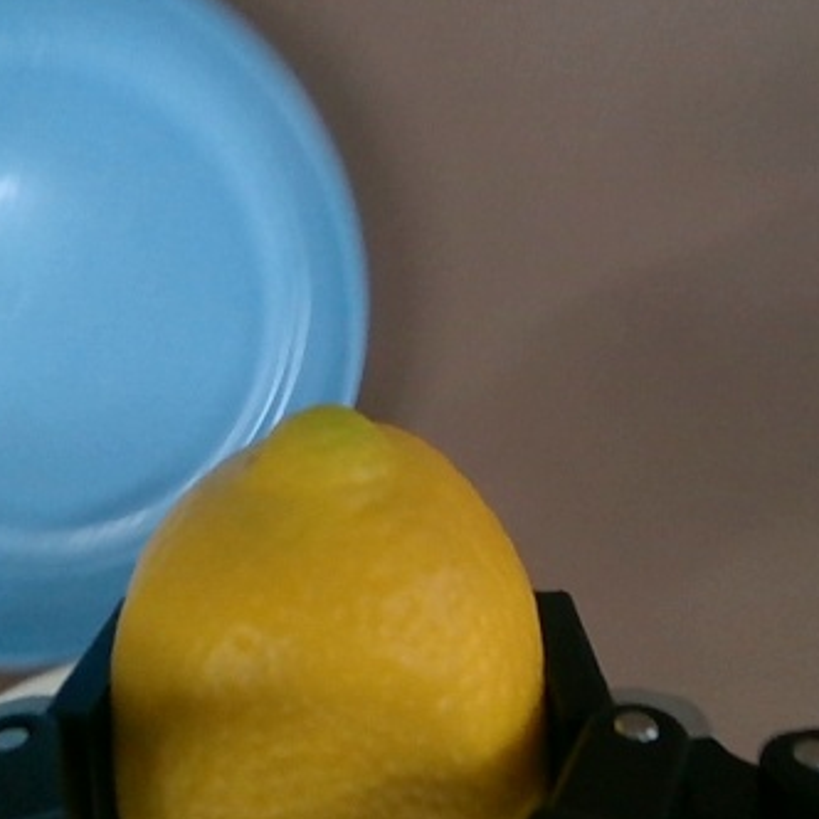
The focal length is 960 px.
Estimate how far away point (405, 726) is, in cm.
10.6
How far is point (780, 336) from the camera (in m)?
0.276
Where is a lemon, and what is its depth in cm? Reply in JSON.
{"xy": [329, 664], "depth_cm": 10.6}
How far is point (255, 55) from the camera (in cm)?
24.8
